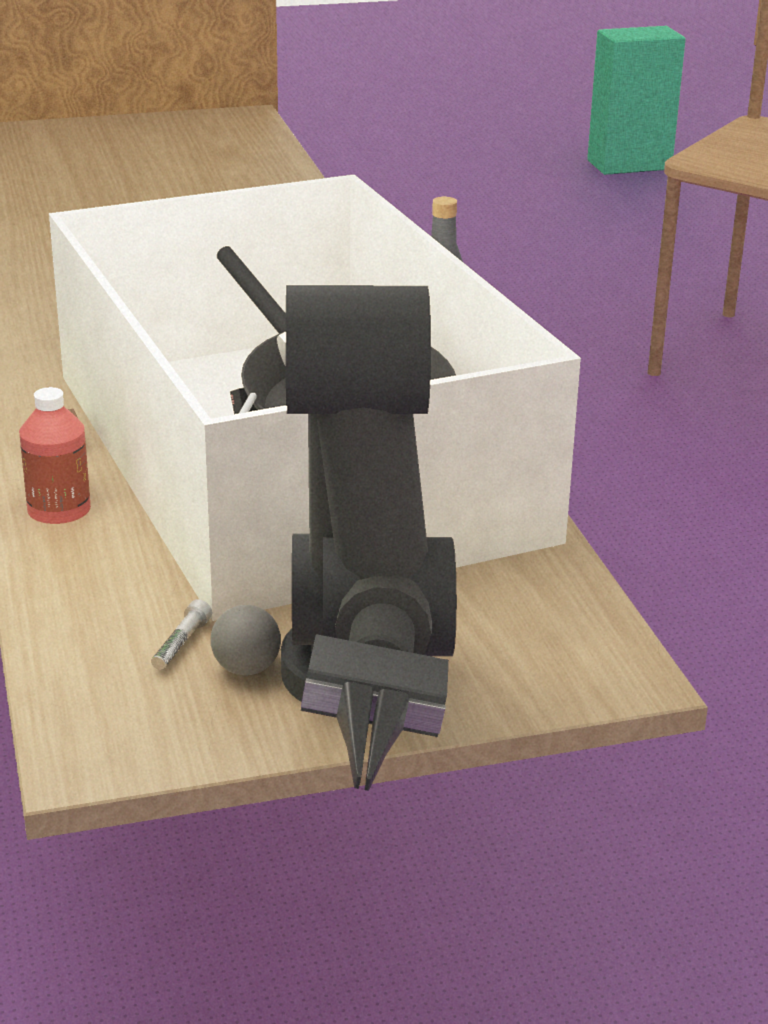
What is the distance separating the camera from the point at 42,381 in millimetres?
2171

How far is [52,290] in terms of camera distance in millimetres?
2426

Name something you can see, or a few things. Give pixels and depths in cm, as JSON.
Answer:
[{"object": "ball", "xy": [245, 640], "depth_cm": 158.7}]

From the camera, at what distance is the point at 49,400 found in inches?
71.37

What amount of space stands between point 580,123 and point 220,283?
3147 mm

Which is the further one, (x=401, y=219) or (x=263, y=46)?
(x=263, y=46)

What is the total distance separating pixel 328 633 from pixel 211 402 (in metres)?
0.75

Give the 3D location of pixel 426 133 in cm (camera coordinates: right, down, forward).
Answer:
(12.4, -110.9, 500.9)

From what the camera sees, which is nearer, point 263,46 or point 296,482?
point 296,482

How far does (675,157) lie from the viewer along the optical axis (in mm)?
3419

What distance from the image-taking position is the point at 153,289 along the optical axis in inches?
85.19

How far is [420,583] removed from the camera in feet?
4.67

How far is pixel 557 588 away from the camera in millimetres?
1769

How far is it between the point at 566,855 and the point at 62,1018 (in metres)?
0.70

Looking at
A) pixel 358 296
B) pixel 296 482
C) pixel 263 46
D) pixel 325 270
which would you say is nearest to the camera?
pixel 358 296

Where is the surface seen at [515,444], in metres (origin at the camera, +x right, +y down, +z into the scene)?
(0.135, -0.069, 1.756)

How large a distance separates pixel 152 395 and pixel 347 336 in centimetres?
50.2

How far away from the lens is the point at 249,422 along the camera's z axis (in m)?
1.61
